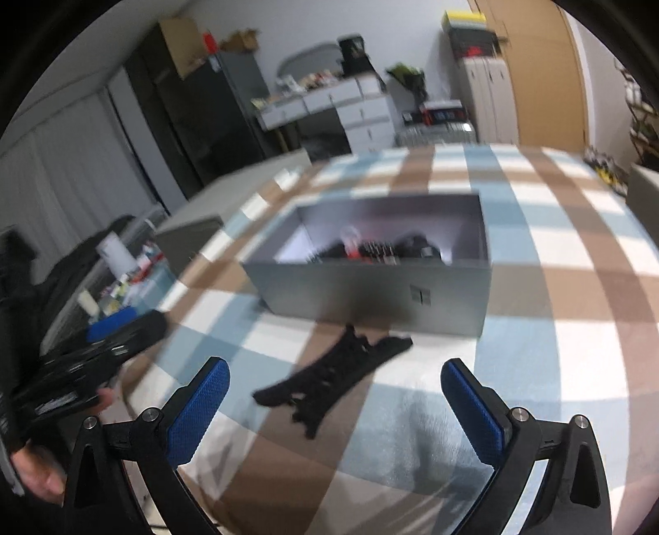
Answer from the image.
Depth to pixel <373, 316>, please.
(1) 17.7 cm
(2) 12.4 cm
(1) 17.7 cm
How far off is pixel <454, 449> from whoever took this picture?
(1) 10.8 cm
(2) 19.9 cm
(1) 10.8 cm
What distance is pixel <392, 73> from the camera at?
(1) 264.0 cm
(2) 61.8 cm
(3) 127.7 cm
(3) 127.7 cm
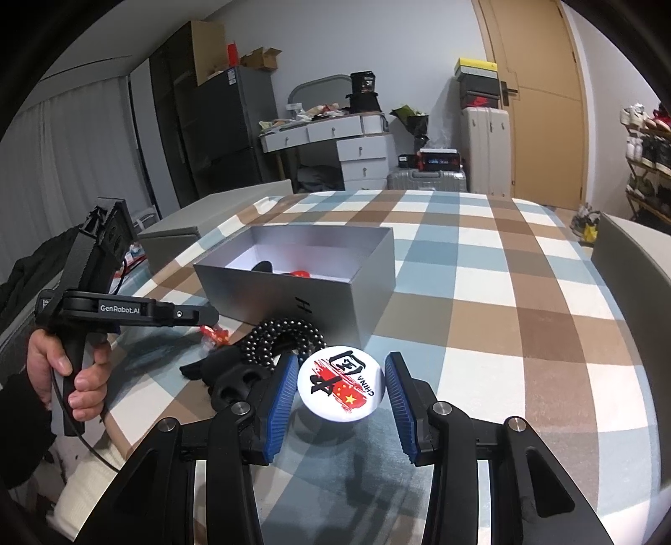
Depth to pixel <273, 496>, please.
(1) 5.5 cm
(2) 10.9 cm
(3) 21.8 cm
(2) 10.9 cm
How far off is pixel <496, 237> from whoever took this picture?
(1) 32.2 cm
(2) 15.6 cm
(1) 32.2 cm
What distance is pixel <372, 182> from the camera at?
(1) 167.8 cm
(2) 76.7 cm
(1) 167.8 cm
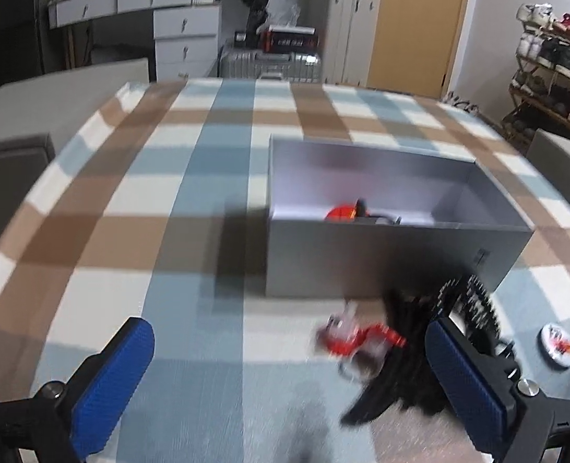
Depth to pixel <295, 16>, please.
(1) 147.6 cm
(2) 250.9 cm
(1) 147.6 cm
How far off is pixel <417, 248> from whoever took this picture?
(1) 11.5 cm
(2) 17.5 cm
(2) 17.5 cm
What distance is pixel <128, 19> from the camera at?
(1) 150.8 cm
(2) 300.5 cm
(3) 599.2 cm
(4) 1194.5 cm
(1) 150.8 cm
